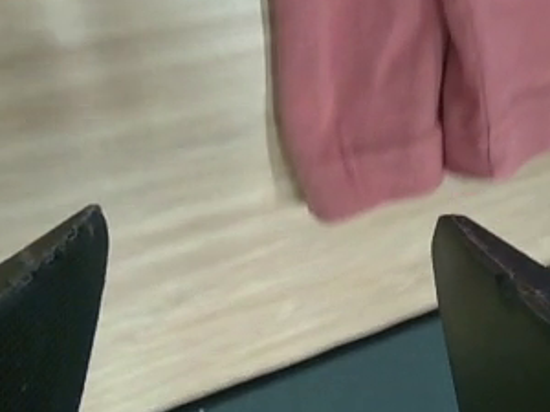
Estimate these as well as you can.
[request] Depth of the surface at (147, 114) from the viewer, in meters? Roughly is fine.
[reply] 0.21
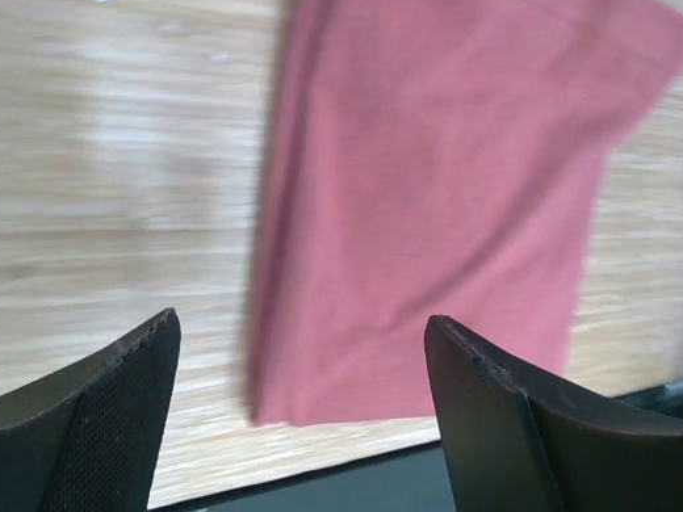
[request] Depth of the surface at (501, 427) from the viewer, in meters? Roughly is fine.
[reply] 0.09
